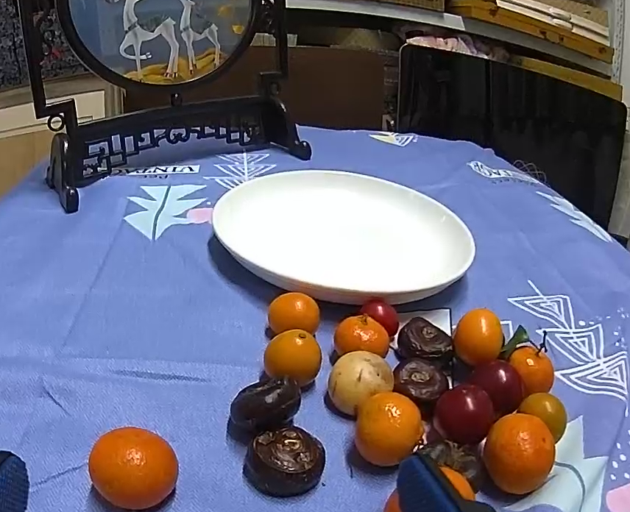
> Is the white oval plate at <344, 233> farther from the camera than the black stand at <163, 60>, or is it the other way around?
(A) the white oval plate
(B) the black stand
(B)
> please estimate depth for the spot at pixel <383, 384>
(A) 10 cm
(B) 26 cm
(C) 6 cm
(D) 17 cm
(B)
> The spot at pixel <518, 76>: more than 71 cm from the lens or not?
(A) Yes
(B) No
(A)
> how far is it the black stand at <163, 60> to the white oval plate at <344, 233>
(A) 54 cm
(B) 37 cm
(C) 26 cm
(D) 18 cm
(B)
